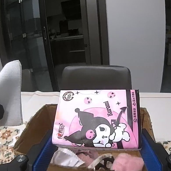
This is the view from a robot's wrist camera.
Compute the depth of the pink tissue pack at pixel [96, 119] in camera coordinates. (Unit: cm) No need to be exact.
It's roughly 10 cm from the lens.

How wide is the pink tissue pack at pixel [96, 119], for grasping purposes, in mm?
Close to 46 mm.

